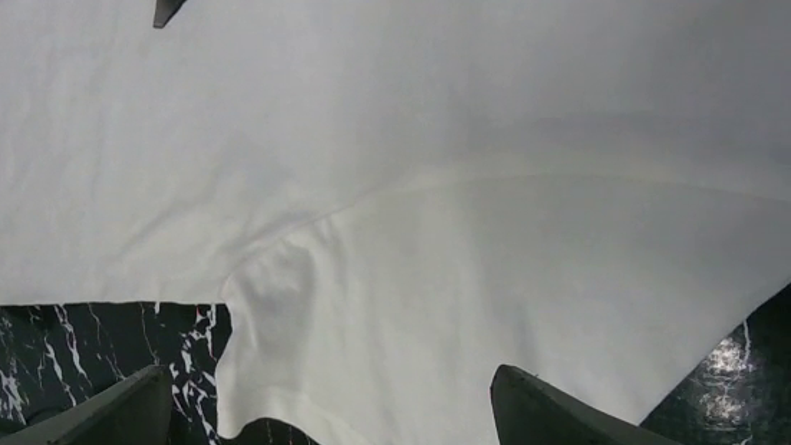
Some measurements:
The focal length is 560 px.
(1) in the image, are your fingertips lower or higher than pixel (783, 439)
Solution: Higher
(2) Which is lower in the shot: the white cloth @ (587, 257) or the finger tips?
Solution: The finger tips
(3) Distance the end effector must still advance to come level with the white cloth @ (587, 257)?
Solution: 5.4cm
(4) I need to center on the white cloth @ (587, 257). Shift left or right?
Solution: Right
